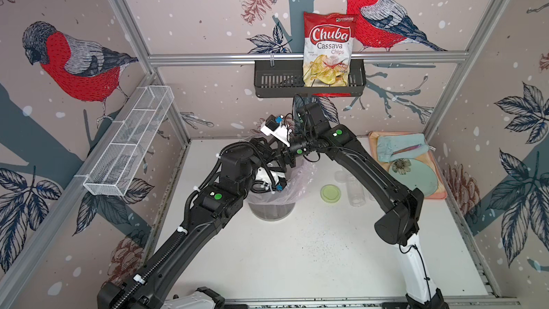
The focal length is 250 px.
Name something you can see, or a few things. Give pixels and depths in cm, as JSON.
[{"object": "short clear mung bean jar", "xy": [356, 190], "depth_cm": 101.2}, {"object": "teal oval plate", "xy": [415, 173], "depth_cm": 108.6}, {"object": "white wire mesh shelf", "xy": [122, 154], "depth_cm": 76.2}, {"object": "Chuba cassava chips bag", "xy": [328, 39], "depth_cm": 85.7}]
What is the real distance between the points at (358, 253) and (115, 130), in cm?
87.6
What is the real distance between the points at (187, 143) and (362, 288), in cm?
101.5
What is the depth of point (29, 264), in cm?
50.0
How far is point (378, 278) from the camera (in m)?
0.832
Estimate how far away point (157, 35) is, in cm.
91.5
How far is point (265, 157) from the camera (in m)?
0.667
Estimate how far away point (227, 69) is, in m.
1.022
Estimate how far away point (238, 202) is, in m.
0.551
